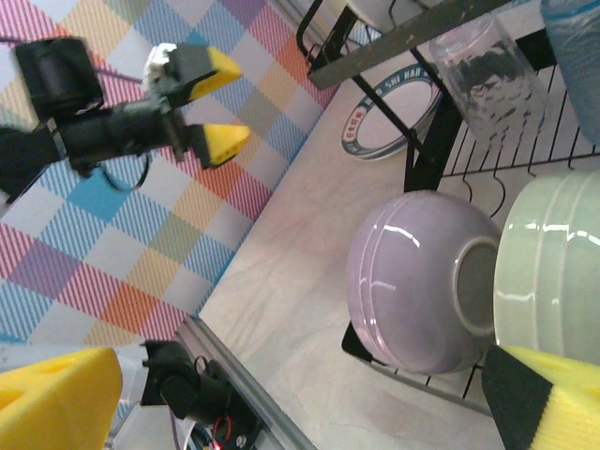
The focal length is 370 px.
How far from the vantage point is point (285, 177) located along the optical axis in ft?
2.82

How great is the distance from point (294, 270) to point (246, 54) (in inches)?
20.65

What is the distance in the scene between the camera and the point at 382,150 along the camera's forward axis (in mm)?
591

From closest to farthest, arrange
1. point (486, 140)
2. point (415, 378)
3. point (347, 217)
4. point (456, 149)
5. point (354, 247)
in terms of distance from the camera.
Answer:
point (354, 247), point (415, 378), point (486, 140), point (456, 149), point (347, 217)

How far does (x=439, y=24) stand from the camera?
22.4 cm

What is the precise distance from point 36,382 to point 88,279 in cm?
75.2

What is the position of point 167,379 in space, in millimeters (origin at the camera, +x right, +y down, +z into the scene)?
(-165, 197, 472)

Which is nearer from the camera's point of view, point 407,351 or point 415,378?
point 407,351

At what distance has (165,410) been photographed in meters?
0.69

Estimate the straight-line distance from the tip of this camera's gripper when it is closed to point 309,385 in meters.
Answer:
0.41

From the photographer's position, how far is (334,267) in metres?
0.56

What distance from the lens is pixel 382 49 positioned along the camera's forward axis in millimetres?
260

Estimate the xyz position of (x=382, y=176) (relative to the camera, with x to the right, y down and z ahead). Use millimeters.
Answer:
(140, -80, 591)

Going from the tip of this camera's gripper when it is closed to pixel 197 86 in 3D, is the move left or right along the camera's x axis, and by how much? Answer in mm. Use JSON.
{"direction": "left", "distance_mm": 99}

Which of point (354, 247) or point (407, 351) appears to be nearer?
point (407, 351)

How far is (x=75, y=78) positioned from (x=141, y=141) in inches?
3.35

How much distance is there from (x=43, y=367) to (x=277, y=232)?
0.67 meters

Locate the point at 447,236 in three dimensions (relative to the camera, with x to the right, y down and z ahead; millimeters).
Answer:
(108, 7, 262)

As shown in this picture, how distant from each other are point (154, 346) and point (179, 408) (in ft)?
0.29

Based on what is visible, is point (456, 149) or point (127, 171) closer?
point (456, 149)

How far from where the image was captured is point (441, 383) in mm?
349

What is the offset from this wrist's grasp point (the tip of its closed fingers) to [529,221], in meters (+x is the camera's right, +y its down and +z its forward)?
(0.124, -0.038, 0.104)

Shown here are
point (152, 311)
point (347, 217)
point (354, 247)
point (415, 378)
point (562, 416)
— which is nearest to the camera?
point (562, 416)

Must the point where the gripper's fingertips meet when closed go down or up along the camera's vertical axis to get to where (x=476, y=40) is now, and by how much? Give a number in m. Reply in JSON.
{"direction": "up", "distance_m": 0.207}

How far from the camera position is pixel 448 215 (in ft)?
0.89

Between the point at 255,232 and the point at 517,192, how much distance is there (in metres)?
0.55

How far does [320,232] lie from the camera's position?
0.63 metres
